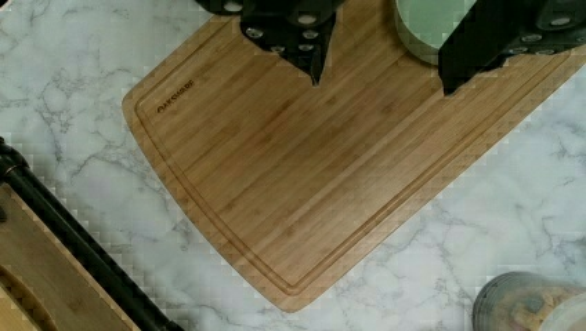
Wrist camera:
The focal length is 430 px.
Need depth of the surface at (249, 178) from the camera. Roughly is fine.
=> 44 centimeters
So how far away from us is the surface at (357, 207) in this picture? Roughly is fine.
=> 43 centimeters
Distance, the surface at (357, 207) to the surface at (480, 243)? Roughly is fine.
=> 13 centimeters
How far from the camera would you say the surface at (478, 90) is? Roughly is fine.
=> 43 centimeters
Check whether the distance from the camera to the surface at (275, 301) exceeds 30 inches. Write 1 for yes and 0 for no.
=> 0
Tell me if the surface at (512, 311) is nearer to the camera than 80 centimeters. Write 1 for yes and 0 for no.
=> 1
